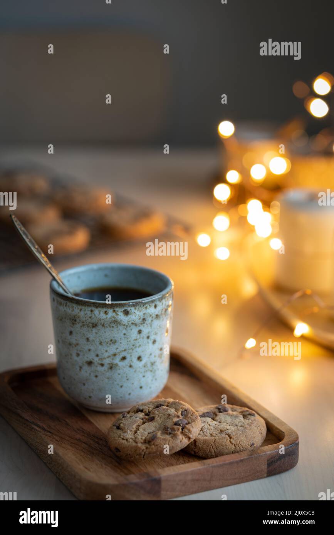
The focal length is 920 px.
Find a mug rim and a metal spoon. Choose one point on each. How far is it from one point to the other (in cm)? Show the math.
Mug rim: at (114, 304), depth ≈ 58.9 cm
Metal spoon: at (38, 253), depth ≈ 61.7 cm
Difference across the image ≈ 6.2 cm
Depth difference = 61.7 - 58.9 = 2.8 cm
Distance = √(difference across the image² + depth difference²) = √(6.2² + 2.8²) = 6.8 cm
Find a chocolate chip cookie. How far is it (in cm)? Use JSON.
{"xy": [153, 429], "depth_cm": 56.5}
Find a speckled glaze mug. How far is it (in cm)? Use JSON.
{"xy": [112, 336], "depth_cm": 59.7}
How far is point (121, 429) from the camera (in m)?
0.57
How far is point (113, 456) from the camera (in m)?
0.57
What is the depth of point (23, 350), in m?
0.73
